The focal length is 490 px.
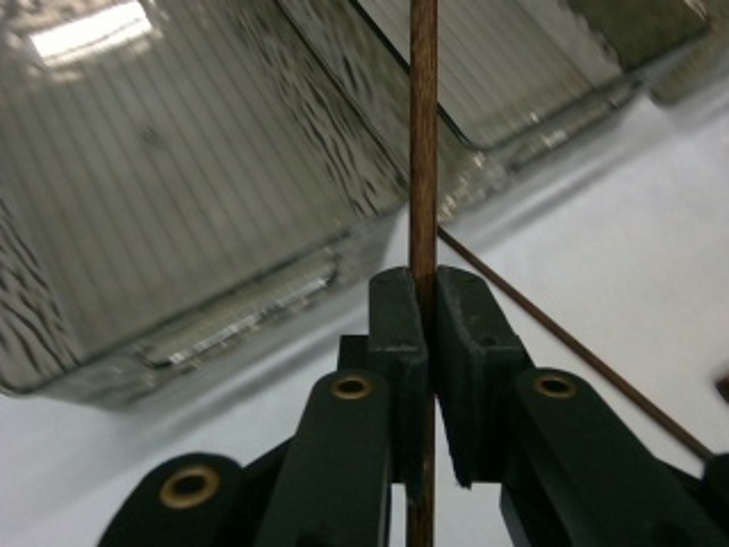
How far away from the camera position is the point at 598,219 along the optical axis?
0.279m

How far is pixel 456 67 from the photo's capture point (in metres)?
0.308

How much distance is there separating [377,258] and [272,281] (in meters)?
0.066

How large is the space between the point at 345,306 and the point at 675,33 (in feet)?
0.763

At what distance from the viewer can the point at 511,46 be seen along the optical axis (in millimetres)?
317

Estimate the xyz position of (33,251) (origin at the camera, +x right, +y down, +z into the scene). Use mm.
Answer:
(-161, -11, 244)

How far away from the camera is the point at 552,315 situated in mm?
257

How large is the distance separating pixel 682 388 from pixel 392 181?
0.187m

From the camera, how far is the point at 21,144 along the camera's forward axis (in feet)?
0.878

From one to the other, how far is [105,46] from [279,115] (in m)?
0.113

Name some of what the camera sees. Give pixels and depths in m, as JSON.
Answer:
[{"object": "chopstick", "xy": [422, 137], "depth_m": 0.098}]

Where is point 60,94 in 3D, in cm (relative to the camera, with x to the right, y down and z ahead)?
(-17.1, -10.1, 28.0)

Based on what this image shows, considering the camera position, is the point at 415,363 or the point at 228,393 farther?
the point at 228,393

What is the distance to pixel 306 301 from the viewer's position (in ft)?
0.744

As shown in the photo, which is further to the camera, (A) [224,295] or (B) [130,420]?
(B) [130,420]

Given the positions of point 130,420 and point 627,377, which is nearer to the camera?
point 130,420

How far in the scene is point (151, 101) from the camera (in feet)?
0.928

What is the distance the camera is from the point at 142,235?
0.835ft
